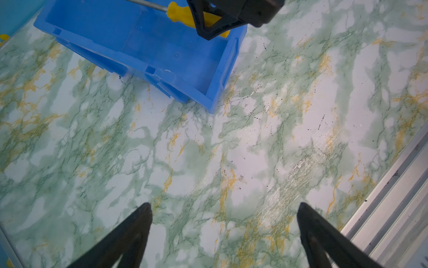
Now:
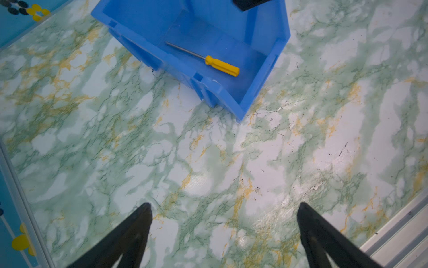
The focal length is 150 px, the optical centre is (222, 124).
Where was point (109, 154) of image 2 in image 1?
[86, 169]
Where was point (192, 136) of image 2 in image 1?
[169, 135]
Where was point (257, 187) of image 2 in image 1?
[241, 176]
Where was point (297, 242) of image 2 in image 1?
[288, 225]
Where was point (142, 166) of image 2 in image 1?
[121, 175]
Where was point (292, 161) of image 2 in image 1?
[272, 143]
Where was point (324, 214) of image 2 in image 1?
[311, 190]
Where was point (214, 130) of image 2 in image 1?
[190, 126]
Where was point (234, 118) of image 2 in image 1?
[206, 110]
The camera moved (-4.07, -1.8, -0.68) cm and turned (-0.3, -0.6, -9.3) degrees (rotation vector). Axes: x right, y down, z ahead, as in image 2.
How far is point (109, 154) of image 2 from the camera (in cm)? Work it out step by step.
Same point in image 1: (86, 169)
Lens distortion: small
Corrected for the turn = (86, 169) rotated by (0.3, 0.6, 9.3) degrees = (84, 146)
Disparity in x = 84 - 109 = -25 px
Pixels from centre = 84 - 222 = -138 px
Depth = (focal length × move right - pixels from centre × move ahead) / disparity = (150 × (-4.07) - (-138) × (-0.68)) / (-25) = (-610.5 - 93.84) / (-25) = -704.34 / (-25) = 28.2 cm
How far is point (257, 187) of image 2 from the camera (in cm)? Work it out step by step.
Same point in image 1: (241, 176)
Lens distortion: small
Corrected for the turn = (241, 176) rotated by (0.3, 0.6, 9.3) degrees = (234, 178)
Disparity in x = 234 - 257 = -23 px
Pixels from centre = 234 - 222 = 12 px
Depth = (focal length × move right - pixels from centre × move ahead) / disparity = (150 × (-4.07) - 12 × (-0.68)) / (-23) = (-610.5 - (-8.16)) / (-23) = -602.34 / (-23) = 26.2 cm
